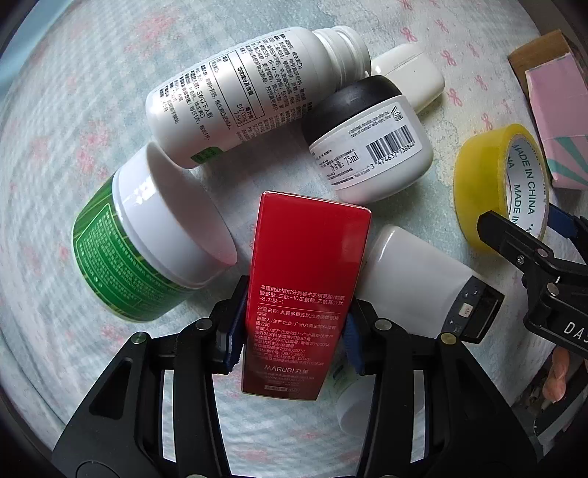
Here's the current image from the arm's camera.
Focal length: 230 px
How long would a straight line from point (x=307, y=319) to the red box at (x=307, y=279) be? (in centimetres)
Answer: About 1.7 centimetres apart.
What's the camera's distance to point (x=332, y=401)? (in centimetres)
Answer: Roughly 12.7 centimetres.
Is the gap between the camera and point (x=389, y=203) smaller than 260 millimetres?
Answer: Yes.
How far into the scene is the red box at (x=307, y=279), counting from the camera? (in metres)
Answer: About 0.084 metres from the camera.
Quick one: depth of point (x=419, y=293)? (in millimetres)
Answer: Its depth is about 110 millimetres.
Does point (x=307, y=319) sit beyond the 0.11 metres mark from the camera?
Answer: No.
